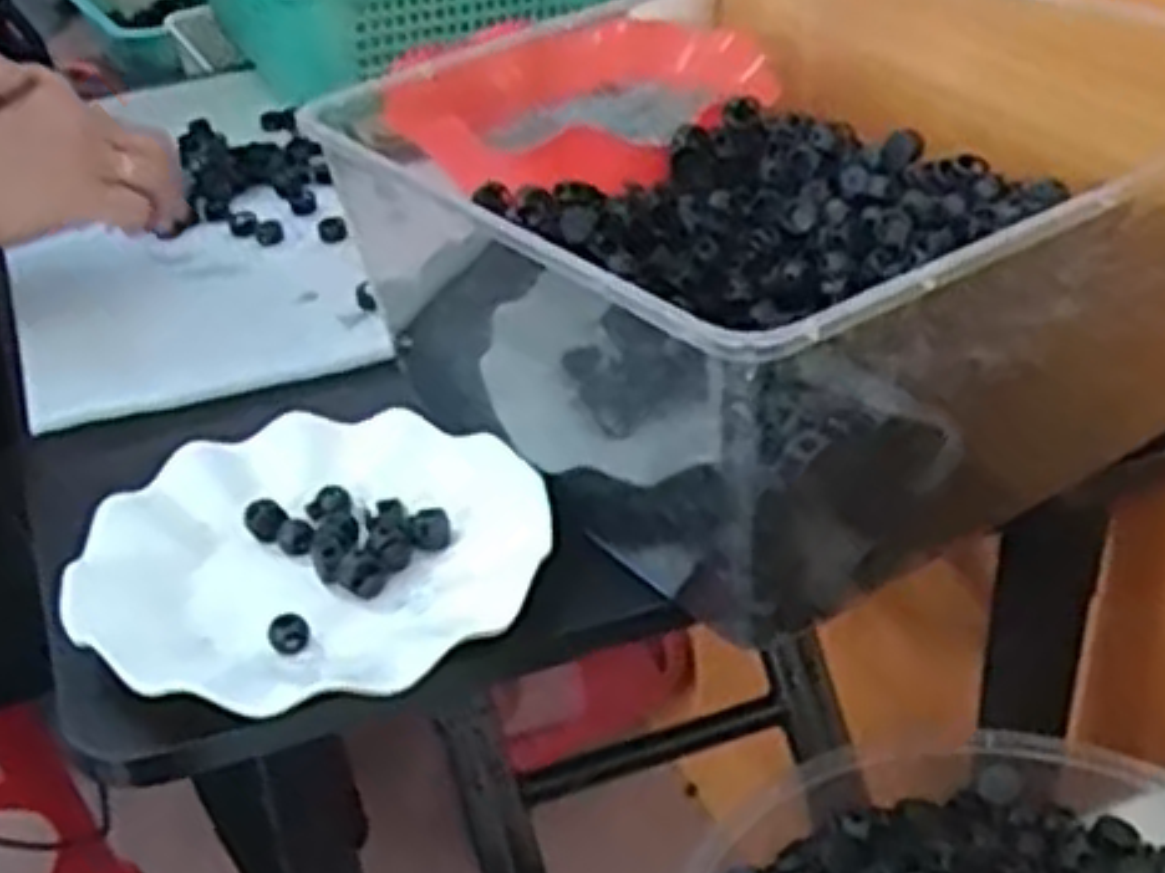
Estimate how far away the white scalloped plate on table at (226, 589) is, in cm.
56.6
